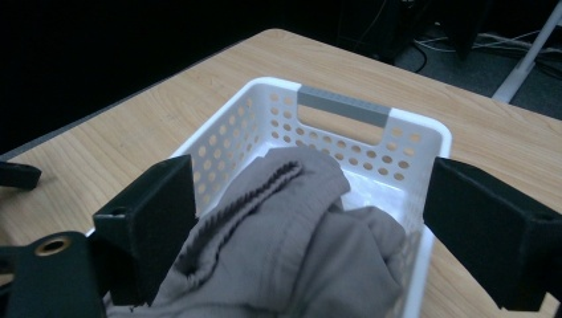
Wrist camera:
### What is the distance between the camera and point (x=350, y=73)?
41 cm

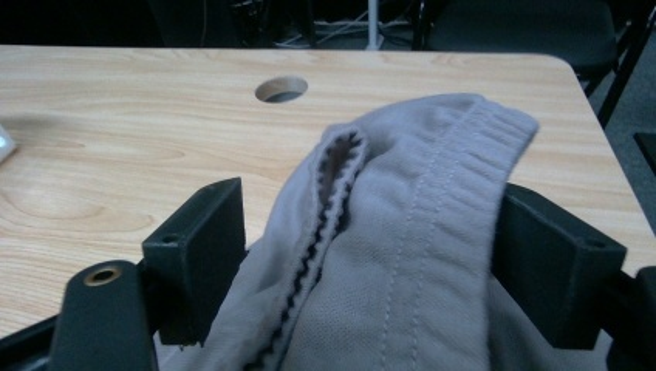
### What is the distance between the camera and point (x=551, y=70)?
29 cm

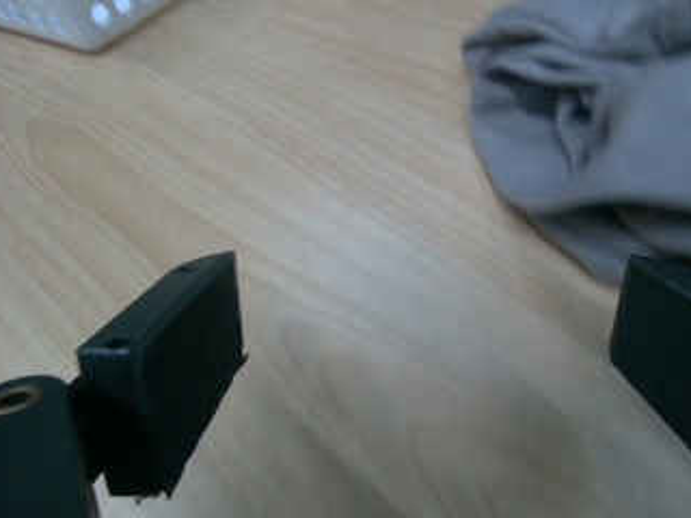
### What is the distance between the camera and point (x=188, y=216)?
17 cm

